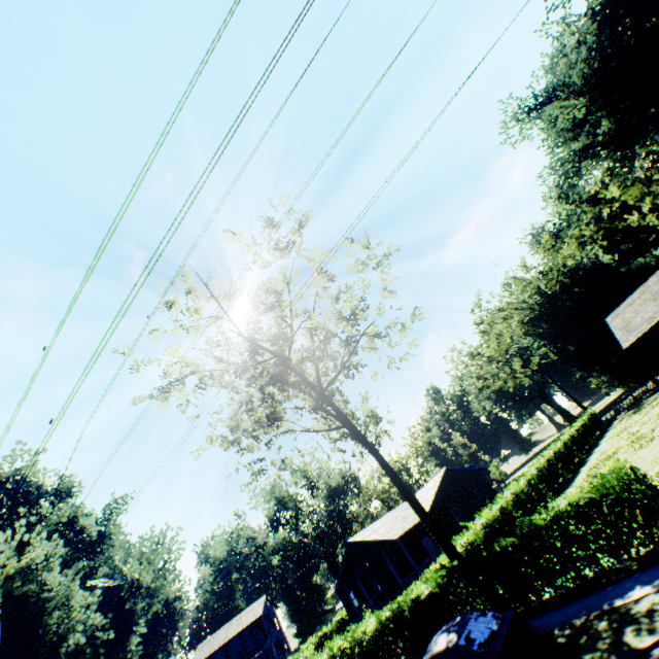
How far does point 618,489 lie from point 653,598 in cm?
275

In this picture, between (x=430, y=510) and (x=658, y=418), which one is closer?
(x=658, y=418)

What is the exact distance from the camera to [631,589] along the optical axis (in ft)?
27.5

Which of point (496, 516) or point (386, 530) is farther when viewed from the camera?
point (386, 530)

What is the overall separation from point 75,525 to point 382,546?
2697cm

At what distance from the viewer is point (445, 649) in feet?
28.4

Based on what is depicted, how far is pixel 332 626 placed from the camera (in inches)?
1550

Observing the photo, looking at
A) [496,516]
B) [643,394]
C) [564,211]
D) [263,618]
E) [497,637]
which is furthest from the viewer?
[564,211]

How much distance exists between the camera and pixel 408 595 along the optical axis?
49.4ft

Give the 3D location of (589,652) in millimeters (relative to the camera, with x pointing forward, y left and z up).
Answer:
(7453, -5881, -7302)

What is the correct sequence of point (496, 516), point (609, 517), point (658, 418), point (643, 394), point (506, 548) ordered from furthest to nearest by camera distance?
point (643, 394)
point (658, 418)
point (496, 516)
point (506, 548)
point (609, 517)

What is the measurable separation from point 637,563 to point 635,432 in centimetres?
2096

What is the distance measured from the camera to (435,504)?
3038 centimetres

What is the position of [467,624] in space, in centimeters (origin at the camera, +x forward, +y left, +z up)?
(892, -375, -799)

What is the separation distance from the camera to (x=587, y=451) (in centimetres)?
3369

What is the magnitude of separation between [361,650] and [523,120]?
53.0 m

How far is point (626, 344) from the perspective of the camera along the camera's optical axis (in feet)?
60.3

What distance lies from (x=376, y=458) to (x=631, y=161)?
1500 inches

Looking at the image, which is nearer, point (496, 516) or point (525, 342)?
point (496, 516)

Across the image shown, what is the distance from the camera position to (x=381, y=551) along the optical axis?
27.4 m

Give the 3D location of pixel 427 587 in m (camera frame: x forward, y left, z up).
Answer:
(14.32, -4.27, -11.21)

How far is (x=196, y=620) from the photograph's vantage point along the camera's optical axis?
2822 inches

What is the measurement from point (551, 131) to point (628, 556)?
45.2 metres
